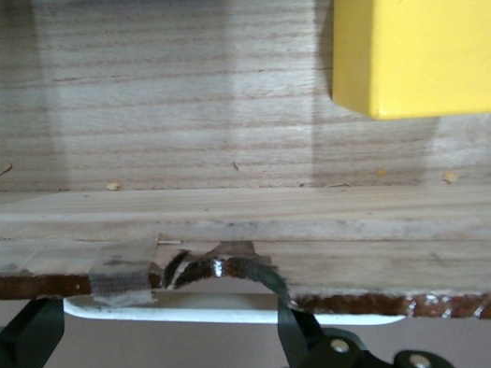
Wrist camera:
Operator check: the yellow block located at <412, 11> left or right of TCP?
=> Easy: right.
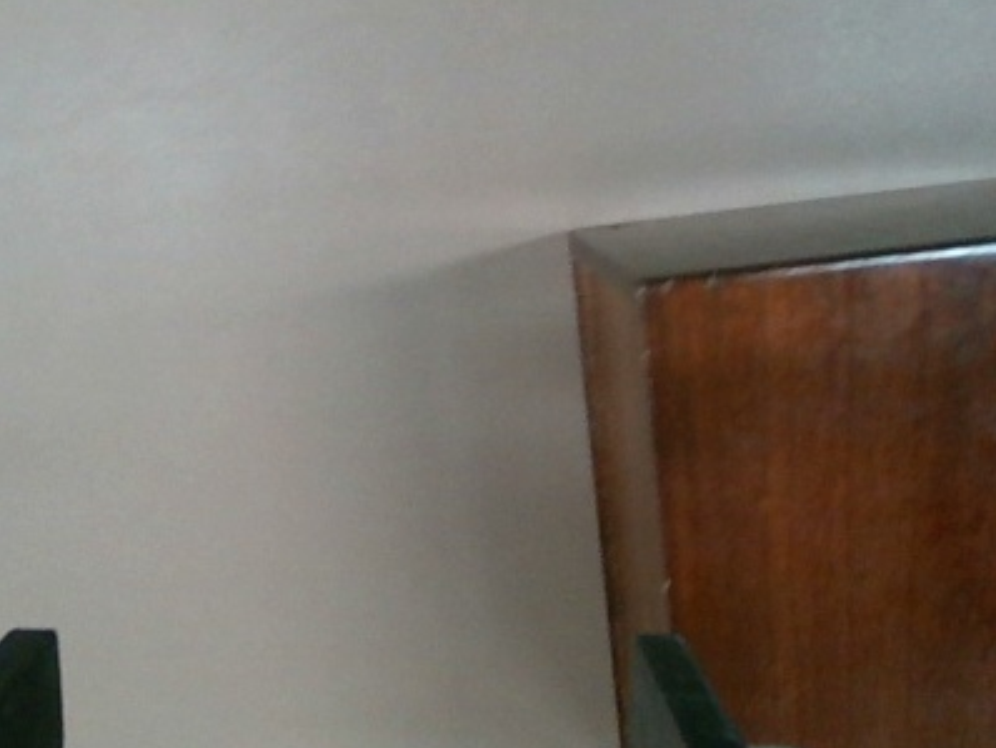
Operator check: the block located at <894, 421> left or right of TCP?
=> Easy: right.
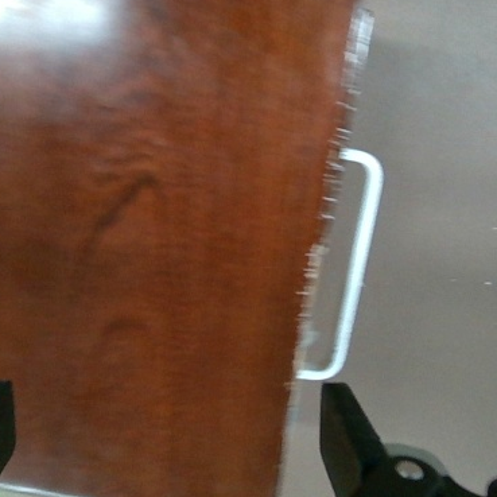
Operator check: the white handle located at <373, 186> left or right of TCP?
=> Easy: right.
